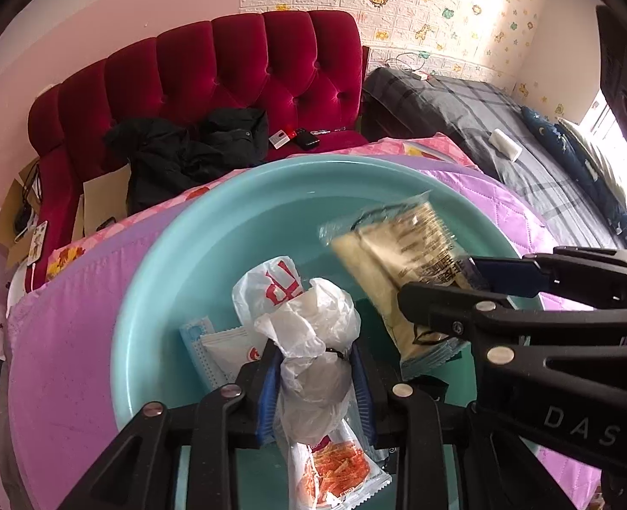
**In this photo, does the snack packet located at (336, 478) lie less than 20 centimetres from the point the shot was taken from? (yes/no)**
Yes

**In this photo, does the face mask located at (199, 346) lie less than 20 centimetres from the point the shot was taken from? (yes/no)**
Yes

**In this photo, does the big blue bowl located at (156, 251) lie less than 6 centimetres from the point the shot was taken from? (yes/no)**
No

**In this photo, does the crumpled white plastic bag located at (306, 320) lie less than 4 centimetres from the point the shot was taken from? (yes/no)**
No

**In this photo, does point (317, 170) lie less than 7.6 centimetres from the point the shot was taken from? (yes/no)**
No

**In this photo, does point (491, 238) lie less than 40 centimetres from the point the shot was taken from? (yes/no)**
Yes

